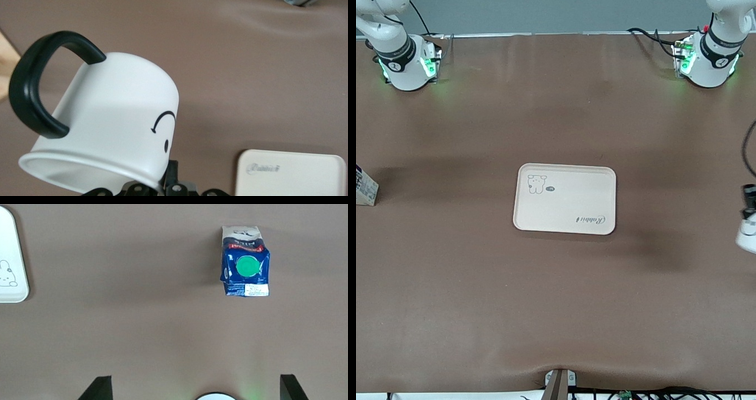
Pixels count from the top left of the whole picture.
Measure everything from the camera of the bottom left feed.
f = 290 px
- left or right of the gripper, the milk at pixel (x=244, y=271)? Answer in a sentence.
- To grasp the milk at pixel (x=244, y=271), the jaws have to slide right.
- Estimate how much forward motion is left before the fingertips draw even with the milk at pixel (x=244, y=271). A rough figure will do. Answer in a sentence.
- To be level with the milk at pixel (x=244, y=271), the gripper must still advance 27 cm.
